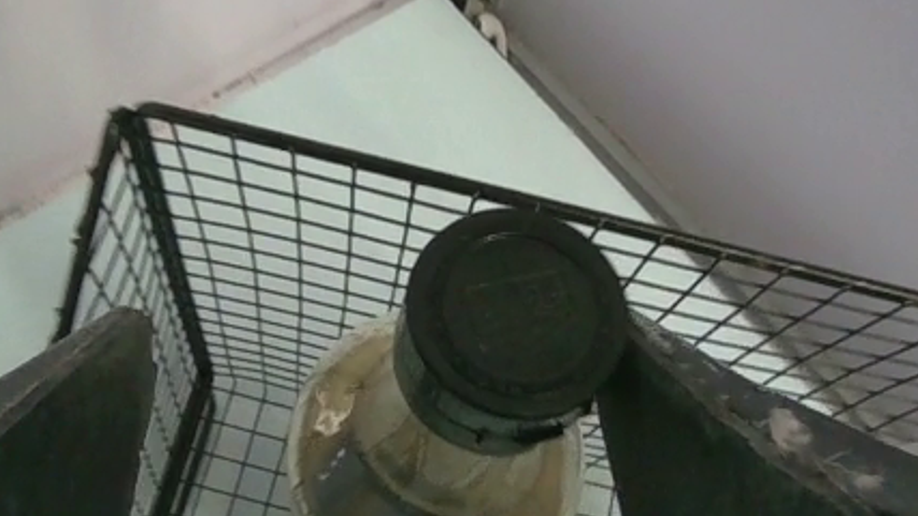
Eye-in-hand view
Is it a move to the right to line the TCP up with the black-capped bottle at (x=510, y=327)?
yes

